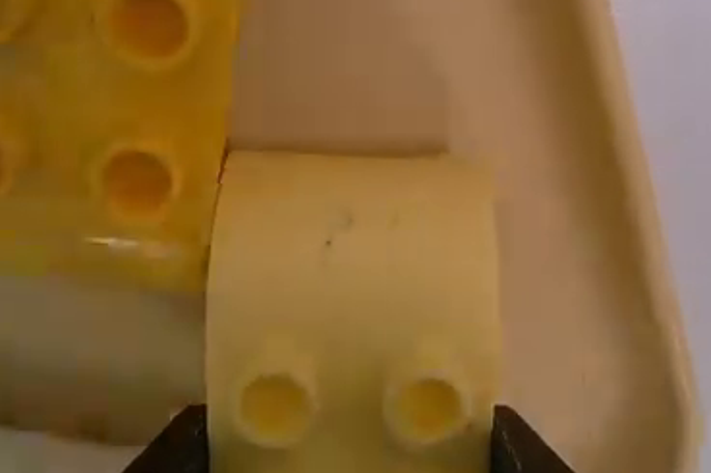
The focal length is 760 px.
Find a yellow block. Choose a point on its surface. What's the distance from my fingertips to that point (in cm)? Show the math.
Where the fingertips would meet: pixel (345, 448), depth ≈ 9.5 cm
Yellow block: pixel (354, 236), depth ≈ 8.4 cm
Ahead = object depth − fingertip depth = 8.4 − 9.5 = -1.1 cm
Right of the fingertips ≈ 0.1 cm
Down from the fingertips ≈ -2.8 cm
Distance = √(ahead² + right² + down²) = √((-1.1)² + 0.1² + (-2.8)²) = 3.0 cm
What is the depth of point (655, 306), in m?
0.106
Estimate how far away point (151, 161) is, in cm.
7.6
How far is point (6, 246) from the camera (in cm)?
8.0
